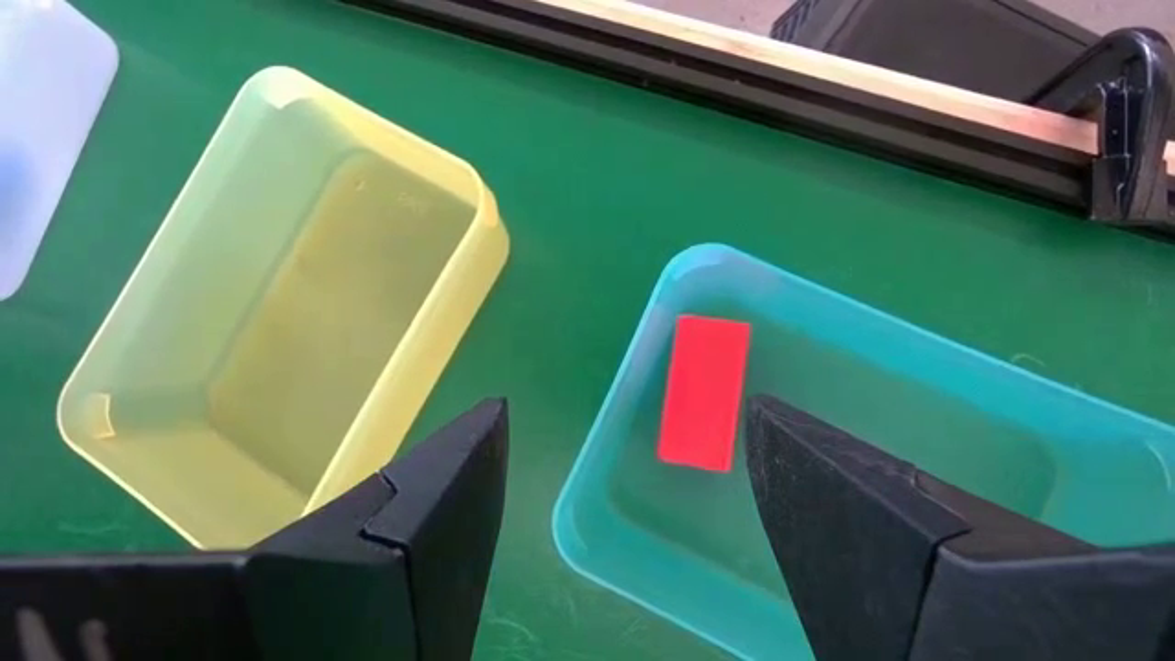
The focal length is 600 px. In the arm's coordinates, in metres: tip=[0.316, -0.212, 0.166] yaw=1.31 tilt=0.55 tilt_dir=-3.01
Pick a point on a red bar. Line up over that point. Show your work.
Red bar: pixel (704, 390)
Spot straight below the gripper: (689, 412)
Gap right in the picture ≈ 0.007 m
Gap up in the picture ≈ 0.009 m
Picture right, in the arm's axes = (cos(yaw), sin(yaw)) = (cos(1.31), sin(1.31)) = (0.258, 0.966)
Picture up, in the arm's axes = (-sin(yaw), cos(yaw)) = (-0.966, 0.258)
Move = gap right × picture right + gap up × picture up = 0.007 × (0.258, 0.966) + 0.009 × (-0.966, 0.258) = (-0.007, 0.009) m
Goal = tip + move = (0.316, -0.212) + (-0.007, 0.009) = (0.309, -0.203) m
Distance to move = √((-0.007)² + 0.009²) = 0.011 m
Already lined up (within 0.02 m)? 0.011 < 0.02, so yes
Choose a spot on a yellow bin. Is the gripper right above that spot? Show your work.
Yellow bin: pixel (276, 349)
Spot straight below the gripper: (689, 412)
Gap right in the picture ≈ -0.225 m
Gap up in the picture ≈ 0.033 m
Picture right, in the arm's axes = (cos(yaw), sin(yaw)) = (cos(1.31), sin(1.31)) = (0.258, 0.966)
Picture up, in the arm's axes = (-sin(yaw), cos(yaw)) = (-0.966, 0.258)
Move = gap right × picture right + gap up × picture up = -0.225 × (0.258, 0.966) + 0.033 × (-0.966, 0.258) = (-0.090, -0.209) m
Goal = tip + move = (0.316, -0.212) + (-0.090, -0.209) = (0.226, -0.421) m
Distance to move = √((-0.090)² + (-0.209)²) = 0.228 m
Lined up (within 0.02 m)? 0.228 ≥ 0.02, so no
